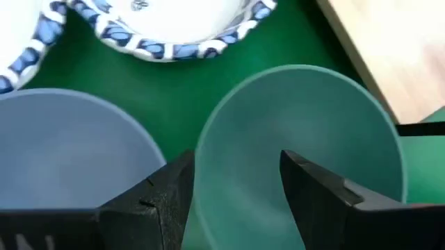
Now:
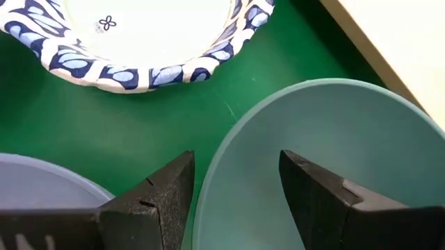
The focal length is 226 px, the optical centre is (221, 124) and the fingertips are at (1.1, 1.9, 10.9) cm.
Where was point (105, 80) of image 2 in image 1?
[140, 50]
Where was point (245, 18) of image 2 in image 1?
[251, 11]
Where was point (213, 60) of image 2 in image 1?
[222, 42]
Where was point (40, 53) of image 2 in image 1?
[95, 25]
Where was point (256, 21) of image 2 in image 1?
[260, 14]
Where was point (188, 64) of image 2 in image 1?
[203, 44]
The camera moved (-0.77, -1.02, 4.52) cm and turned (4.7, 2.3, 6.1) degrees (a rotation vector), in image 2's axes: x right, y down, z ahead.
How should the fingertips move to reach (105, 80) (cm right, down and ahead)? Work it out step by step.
Same point in image 1: (140, 50)
Lens distortion: small
Without the rotation = (140, 50) rotated by (-4.7, -2.3, -6.1) degrees = (125, 78)
Disparity in x = 125 − 105 = 20 px
Pixels from centre = 125 − 221 = -96 px
Depth = (focal length × move right − pixels from centre × move ahead) ÷ disparity = (226 × (-0.77) − (-96) × 4.52) ÷ 20 = (-174.02 − (-433.92)) ÷ 20 = 259.9 ÷ 20 = 13.0 cm
Right of the camera = (x − centre x) × depth ÷ focal length = (105 − 221) × 13.0 ÷ 226 = -6.7 cm
Down from the camera = (y − centre y) × depth ÷ focal length = (80 − 124) × 13.0 ÷ 226 = -2.5 cm
From the fingertips = (right, down, depth) − fingertips = (-6.7, -2.5, 13.0) − (1.1, 1.9, 10.9) = (-7.8, -4.4, 2.1) cm
Between the fingers? no
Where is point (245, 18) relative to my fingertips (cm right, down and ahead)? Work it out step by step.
Same point in image 1: (251, 11)
Lens distortion: small
Without the rotation = (251, 11) rotated by (-4.7, -2.3, -6.1) degrees = (230, 32)
Disparity in x = 230 − 245 = -15 px
Pixels from centre = 230 − 221 = 9 px
Depth = (focal length × move right − pixels from centre × move ahead) ÷ disparity = (226 × (-0.77) − 9 × 4.52) ÷ (-15) = (-174.02 − 40.68) ÷ (-15) = -214.7 ÷ (-15) = 14.3 cm
Right of the camera = (x − centre x) × depth ÷ focal length = (245 − 221) × 14.3 ÷ 226 = 1.5 cm
Down from the camera = (y − centre y) × depth ÷ focal length = (18 − 124) × 14.3 ÷ 226 = -6.7 cm
From the fingertips = (right, down, depth) − fingertips = (1.5, -6.7, 14.3) − (1.1, 1.9, 10.9) = (0.4, -8.6, 3.4) cm
Between the fingers? no
